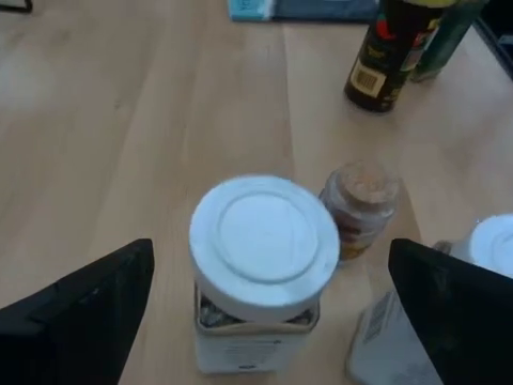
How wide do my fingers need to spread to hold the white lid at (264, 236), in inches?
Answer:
1.7 inches.
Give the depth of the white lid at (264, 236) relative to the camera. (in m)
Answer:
0.099 meters.
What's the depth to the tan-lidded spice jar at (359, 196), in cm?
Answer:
17.4 centimeters.
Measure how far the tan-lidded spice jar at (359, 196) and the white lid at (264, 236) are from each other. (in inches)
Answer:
3.6 inches.
